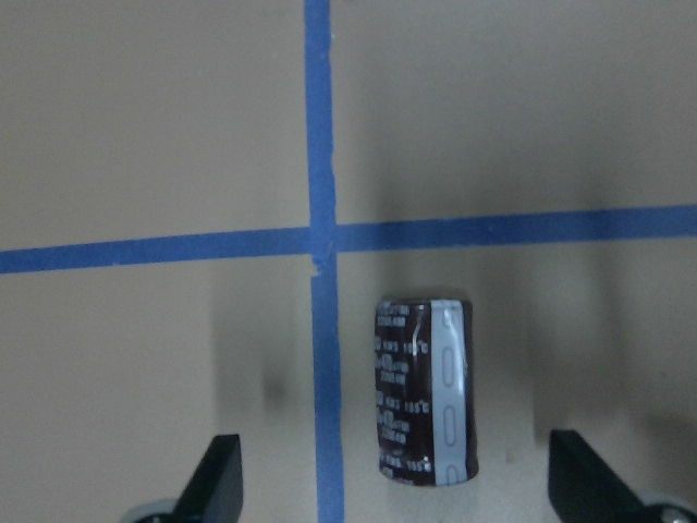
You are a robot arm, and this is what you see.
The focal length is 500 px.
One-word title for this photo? Capacitor
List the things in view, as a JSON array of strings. ["capacitor", "blue tape", "gripper fingers", "light tabletop"]
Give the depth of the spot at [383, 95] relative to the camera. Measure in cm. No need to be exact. Roughly 18 cm.
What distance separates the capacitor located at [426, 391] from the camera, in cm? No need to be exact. Roughly 14 cm.
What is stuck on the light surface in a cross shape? Blue tape
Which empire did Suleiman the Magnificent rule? The Ottoman Empire
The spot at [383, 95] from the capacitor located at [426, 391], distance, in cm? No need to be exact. Roughly 10 cm.
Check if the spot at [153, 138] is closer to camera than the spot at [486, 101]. No.
